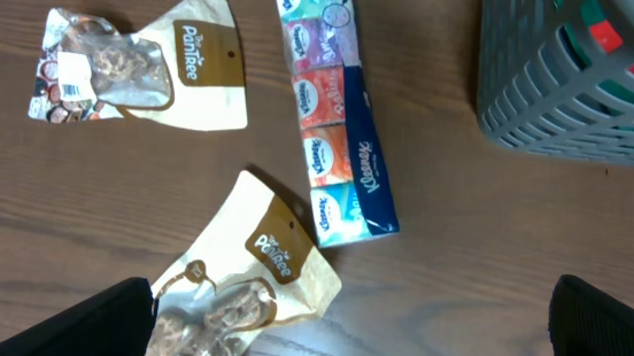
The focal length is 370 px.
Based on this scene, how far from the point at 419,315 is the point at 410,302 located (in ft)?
0.048

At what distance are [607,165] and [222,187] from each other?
399 millimetres

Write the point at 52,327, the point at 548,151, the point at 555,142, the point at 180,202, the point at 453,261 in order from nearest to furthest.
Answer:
the point at 52,327 → the point at 555,142 → the point at 548,151 → the point at 453,261 → the point at 180,202

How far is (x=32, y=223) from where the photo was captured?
1.344ft

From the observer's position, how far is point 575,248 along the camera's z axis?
361 mm

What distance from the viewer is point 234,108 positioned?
40.1cm

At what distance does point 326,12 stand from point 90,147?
0.967ft

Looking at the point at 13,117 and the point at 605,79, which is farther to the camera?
the point at 13,117

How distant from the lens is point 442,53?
40.0 cm

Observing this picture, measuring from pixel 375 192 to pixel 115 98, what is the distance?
28.7 centimetres

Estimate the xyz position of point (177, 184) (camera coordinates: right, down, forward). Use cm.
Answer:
(-14.8, 0.7, 40.3)

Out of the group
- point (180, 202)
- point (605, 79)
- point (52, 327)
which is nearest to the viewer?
point (52, 327)

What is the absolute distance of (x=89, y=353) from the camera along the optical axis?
7.7 cm

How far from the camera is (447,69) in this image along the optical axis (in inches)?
15.64

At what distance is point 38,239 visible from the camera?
1.334 feet

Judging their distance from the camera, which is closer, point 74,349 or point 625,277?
point 74,349

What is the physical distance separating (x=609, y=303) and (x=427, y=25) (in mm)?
393

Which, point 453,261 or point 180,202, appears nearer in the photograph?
point 453,261

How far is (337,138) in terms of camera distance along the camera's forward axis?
33.1 centimetres

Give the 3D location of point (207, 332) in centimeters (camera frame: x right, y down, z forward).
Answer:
(-9.9, 13.9, 34.3)

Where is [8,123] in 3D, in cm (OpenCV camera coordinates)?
(-34.8, -6.2, 42.9)

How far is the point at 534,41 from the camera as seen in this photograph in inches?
8.21

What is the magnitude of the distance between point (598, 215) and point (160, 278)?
44.8 centimetres
